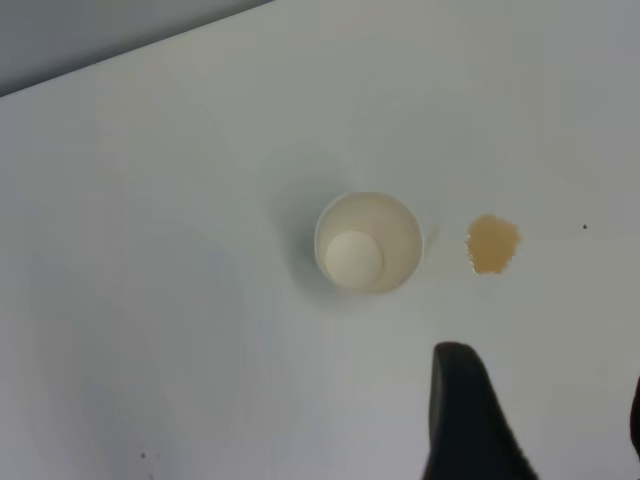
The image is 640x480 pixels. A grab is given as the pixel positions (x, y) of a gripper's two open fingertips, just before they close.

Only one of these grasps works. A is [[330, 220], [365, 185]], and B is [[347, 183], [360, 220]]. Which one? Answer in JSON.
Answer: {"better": "B", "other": "finger_hits_object"}

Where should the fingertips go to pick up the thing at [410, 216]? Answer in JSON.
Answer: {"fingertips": [[331, 192], [348, 217]]}

